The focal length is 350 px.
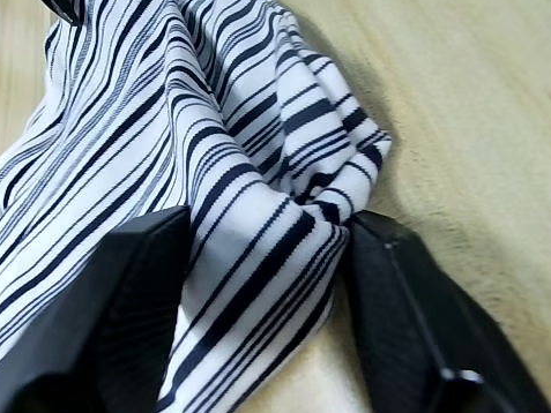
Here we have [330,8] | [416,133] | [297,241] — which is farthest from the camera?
[330,8]

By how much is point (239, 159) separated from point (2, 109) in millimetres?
272

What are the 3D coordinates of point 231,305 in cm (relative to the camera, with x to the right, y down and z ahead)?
(-1.0, 2.4, 8.4)

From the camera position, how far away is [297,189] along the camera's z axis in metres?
0.094

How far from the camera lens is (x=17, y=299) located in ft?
0.514

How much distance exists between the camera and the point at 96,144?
0.165m

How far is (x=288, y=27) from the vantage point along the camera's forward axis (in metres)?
0.126

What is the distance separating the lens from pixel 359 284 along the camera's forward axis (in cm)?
7.9

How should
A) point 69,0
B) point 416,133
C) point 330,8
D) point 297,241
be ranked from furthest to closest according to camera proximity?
point 69,0
point 330,8
point 416,133
point 297,241

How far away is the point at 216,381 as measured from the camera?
0.281 ft

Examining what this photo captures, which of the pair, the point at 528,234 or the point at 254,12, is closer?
the point at 528,234

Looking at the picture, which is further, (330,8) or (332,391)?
(330,8)

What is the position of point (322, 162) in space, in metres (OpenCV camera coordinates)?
(0.012, -0.012, 0.090)

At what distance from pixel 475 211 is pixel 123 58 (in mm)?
162

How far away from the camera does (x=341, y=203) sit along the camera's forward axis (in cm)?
8.4

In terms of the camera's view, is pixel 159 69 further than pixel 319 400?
Yes

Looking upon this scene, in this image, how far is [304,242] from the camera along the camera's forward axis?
0.079m

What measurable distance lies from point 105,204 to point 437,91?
12.9cm

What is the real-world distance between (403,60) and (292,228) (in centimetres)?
6.9

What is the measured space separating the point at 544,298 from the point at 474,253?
16 millimetres

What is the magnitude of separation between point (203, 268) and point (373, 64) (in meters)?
0.084

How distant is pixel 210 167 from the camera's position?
0.303 ft

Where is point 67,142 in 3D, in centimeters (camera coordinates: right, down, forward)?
(-10.7, -3.3, 18.0)
